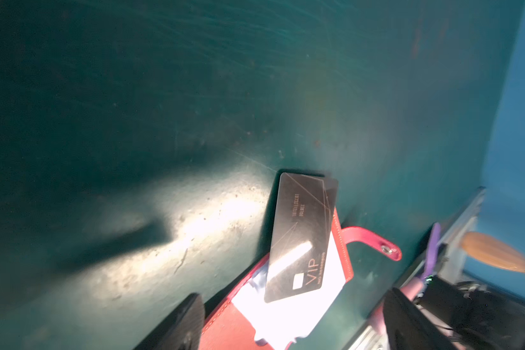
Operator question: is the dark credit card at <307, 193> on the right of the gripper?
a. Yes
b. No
a. Yes
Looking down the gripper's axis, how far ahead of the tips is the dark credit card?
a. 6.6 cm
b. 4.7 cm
a. 6.6 cm
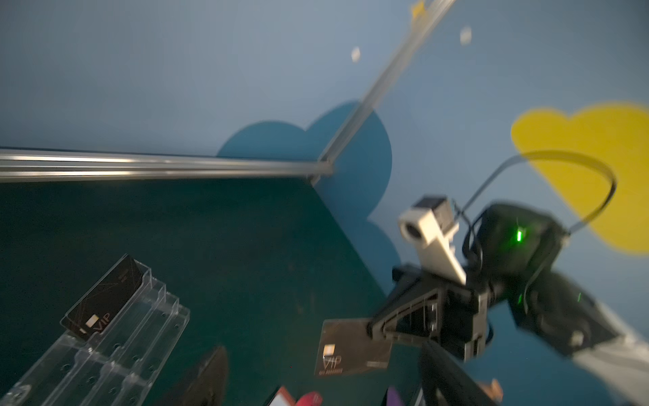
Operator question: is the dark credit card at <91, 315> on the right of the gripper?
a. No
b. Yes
a. No
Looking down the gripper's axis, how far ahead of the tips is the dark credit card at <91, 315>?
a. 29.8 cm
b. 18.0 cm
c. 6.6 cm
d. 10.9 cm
d. 10.9 cm
